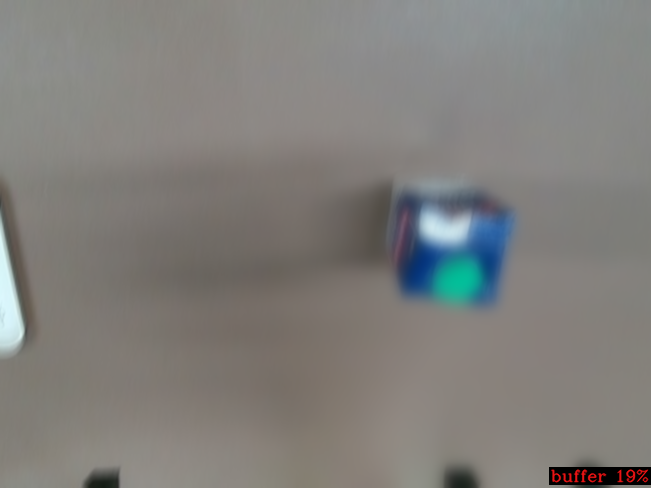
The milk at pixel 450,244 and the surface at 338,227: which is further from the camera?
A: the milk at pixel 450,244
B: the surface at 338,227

B

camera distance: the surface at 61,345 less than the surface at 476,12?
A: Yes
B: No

B

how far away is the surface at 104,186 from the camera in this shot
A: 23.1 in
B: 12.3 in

A

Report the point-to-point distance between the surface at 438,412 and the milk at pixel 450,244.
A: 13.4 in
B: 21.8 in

A

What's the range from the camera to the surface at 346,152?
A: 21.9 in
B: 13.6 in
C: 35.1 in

A

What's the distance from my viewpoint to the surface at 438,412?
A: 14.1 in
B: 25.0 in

B

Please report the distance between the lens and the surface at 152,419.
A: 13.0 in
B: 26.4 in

B

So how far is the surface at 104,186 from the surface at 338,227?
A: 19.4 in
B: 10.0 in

B

